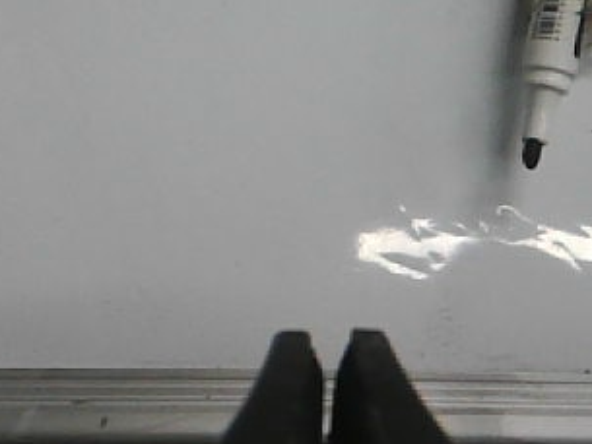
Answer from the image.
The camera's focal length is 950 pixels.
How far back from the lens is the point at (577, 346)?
Close to 26.7 centimetres.
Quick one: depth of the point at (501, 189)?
Roughly 26.7 centimetres from the viewpoint.
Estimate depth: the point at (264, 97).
26.7 centimetres, roughly.
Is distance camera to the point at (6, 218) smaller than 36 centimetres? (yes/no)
Yes.
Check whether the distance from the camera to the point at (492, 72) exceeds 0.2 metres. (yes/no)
Yes.
